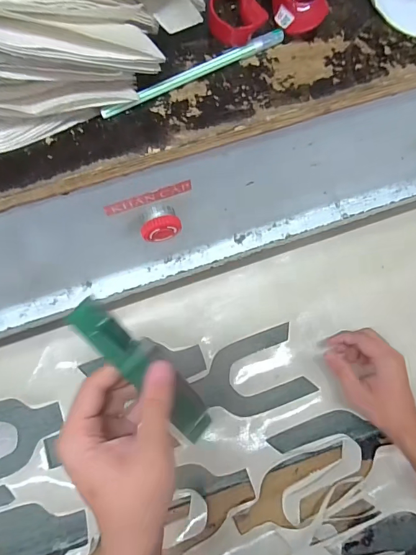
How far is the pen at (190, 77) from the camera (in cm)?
28.5
